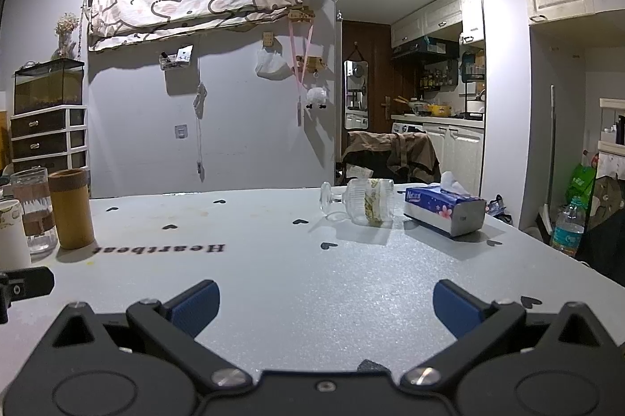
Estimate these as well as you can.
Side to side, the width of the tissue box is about 6 centimeters.
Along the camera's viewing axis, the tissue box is 50 centimeters out.
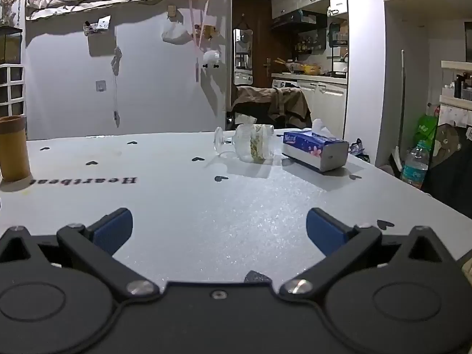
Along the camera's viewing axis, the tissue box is 48 centimeters out.
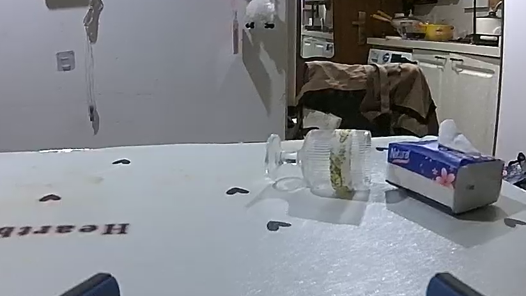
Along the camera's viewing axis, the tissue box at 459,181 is 48 centimeters out.
